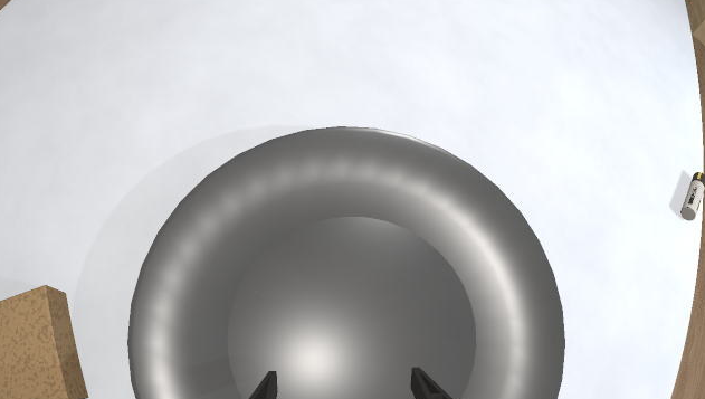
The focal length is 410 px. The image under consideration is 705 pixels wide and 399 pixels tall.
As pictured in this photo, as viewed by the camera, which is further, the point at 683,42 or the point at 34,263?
the point at 683,42

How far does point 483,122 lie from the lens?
27.0 centimetres

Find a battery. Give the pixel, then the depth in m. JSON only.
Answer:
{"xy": [694, 197], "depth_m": 0.259}

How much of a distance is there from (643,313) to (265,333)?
248 millimetres

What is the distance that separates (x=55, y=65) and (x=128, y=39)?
6.6 centimetres

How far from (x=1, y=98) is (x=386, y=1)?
0.324 meters

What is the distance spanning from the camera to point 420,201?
0.755 feet

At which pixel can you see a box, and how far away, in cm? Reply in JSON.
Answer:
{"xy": [20, 354], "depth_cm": 15.5}

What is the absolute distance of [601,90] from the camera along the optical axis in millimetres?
304

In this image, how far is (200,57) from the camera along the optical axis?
267mm

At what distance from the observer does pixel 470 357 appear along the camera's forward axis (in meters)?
0.204

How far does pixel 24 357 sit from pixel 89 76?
0.664ft

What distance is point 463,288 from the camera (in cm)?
21.9

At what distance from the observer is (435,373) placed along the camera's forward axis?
7.83 inches

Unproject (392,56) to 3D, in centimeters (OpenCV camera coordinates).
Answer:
(2.9, -10.3, 28.4)

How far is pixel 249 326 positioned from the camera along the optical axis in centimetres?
19.8

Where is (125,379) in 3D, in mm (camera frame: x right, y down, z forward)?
(-120, 95, 181)

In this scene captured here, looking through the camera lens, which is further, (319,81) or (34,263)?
(319,81)

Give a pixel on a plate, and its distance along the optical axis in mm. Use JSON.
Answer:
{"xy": [344, 309], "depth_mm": 207}
